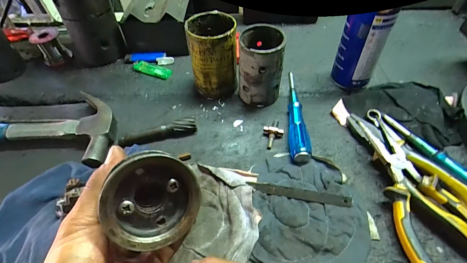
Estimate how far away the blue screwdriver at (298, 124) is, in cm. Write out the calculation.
Edge pixels: (290, 72), (302, 164)
Actual size across the line of sight: about 14.4 cm
Apparent size = sqrt((302 - 290)^2 + (164 - 72)^2) = 93 px
Focal length: about 260 px
Depth = focal length * actual size / apparent size = 260 * 14.4 / 93 = 40.3 cm
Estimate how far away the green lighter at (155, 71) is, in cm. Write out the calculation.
Edge pixels: (133, 64), (171, 75)
Actual size across the line of sight: about 7.4 cm
Apparent size = sqrt((171 - 133)^2 + (75 - 64)^2) = 40 px
Depth = focal length * actual size / apparent size = 260 * 7.4 / 40 = 48.1 cm
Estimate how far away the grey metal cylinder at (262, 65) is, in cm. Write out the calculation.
Edge pixels: (262, 23), (261, 107)
Actual size across the line of sight: about 13.0 cm
Apparent size = sqrt((262 - 261)^2 + (107 - 23)^2) = 84 px
Depth = focal length * actual size / apparent size = 260 * 13.0 / 84 = 40.2 cm
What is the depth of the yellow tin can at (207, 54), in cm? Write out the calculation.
Edge pixels: (210, 11), (211, 98)
Actual size across the line of sight: about 14.2 cm
Apparent size = sqrt((211 - 210)^2 + (98 - 11)^2) = 87 px
Depth = focal length * actual size / apparent size = 260 * 14.2 / 87 = 42.4 cm
